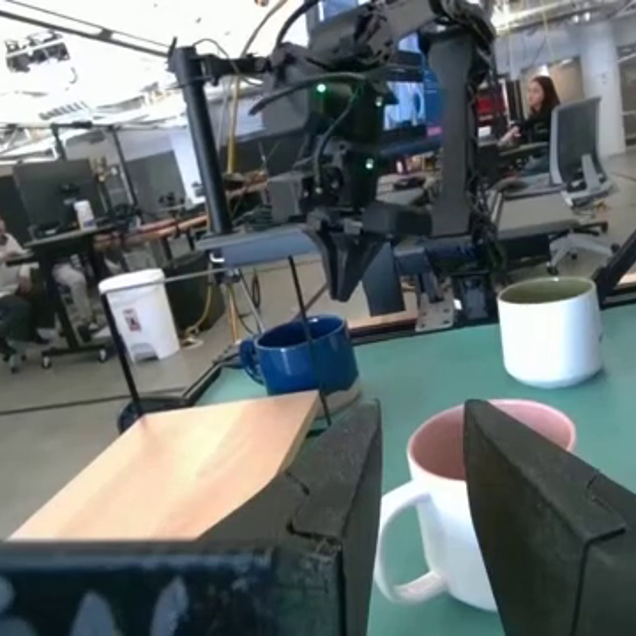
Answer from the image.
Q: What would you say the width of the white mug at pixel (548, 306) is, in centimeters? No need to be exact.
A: Maybe 9 centimeters.
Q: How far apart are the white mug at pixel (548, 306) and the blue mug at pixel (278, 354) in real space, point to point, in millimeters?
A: I get 274 millimeters.
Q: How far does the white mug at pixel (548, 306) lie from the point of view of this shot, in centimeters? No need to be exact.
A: 54 centimeters from the camera.
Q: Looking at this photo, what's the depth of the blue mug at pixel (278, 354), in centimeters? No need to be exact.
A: 60 centimeters, roughly.
